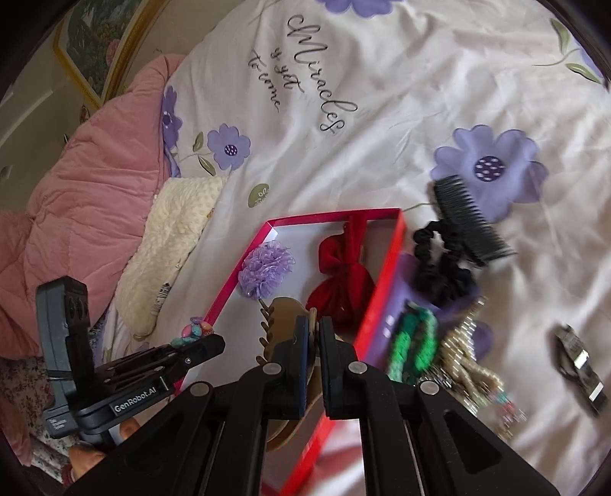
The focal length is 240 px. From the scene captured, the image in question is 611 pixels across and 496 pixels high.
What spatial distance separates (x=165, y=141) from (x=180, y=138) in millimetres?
89

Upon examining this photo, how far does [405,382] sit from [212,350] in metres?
0.157

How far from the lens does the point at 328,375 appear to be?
0.075 metres

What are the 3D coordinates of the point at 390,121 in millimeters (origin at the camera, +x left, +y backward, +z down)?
(-122, -298, -213)

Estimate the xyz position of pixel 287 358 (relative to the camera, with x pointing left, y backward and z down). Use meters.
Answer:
(0.009, -0.085, 0.037)

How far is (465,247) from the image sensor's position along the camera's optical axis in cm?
18.9

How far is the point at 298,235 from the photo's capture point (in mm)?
324

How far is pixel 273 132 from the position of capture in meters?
0.437

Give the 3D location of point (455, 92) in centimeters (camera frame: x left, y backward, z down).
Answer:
(-22.0, -23.5, -25.7)

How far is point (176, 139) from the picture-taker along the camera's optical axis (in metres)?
0.540

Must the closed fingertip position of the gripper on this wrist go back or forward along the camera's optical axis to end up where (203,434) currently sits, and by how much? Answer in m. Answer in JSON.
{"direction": "back", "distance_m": 0.081}

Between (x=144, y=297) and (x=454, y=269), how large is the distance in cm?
53.0

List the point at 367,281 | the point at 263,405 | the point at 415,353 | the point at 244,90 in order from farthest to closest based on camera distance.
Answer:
the point at 244,90 → the point at 367,281 → the point at 415,353 → the point at 263,405

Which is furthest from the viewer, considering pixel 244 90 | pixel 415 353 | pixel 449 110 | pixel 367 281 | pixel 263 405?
pixel 244 90

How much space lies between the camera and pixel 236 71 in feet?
1.146

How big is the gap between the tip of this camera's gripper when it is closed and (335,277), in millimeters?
104

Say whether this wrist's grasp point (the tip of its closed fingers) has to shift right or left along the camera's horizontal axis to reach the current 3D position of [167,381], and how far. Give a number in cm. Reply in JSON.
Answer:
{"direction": "left", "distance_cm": 9.1}

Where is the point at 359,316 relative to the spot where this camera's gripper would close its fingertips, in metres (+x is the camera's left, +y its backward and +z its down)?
(-0.039, -0.058, 0.009)

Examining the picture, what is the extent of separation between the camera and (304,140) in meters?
0.407

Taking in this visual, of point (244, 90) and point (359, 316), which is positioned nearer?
point (359, 316)

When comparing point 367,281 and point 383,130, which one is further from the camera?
point 383,130

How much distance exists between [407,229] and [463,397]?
180 mm

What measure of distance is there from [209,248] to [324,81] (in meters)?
0.389

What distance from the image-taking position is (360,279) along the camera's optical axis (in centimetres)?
20.3

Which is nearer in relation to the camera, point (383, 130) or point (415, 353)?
point (415, 353)

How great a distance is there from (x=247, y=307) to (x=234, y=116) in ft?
1.416

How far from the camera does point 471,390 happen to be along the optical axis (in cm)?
11.9
